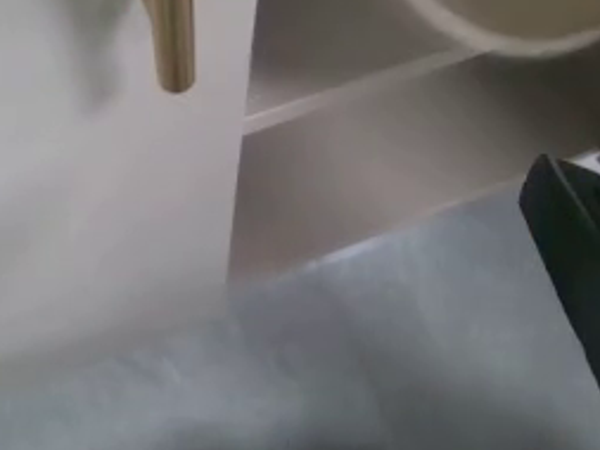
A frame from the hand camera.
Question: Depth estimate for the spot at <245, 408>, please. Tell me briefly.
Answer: Close to 71 cm.

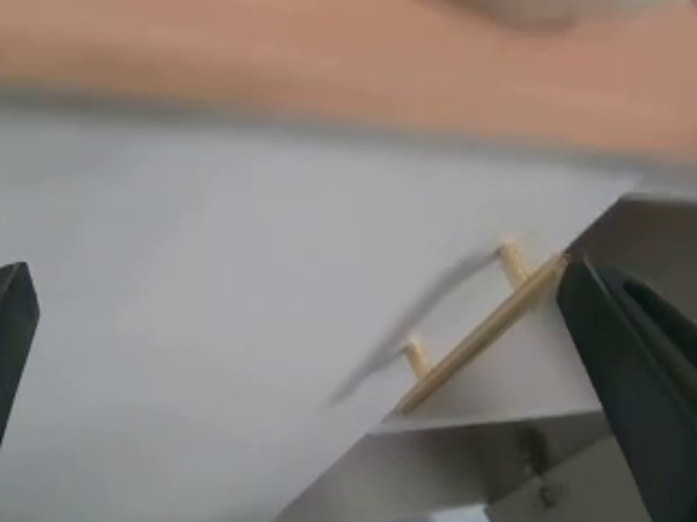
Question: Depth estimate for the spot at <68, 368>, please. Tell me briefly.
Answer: Close to 28 cm.

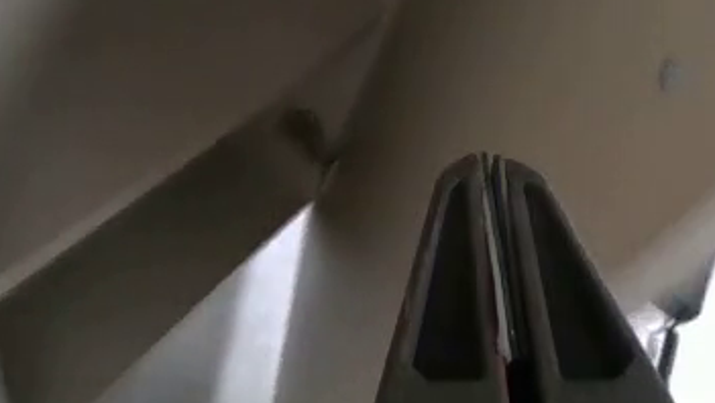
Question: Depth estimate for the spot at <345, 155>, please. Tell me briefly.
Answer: Close to 64 cm.

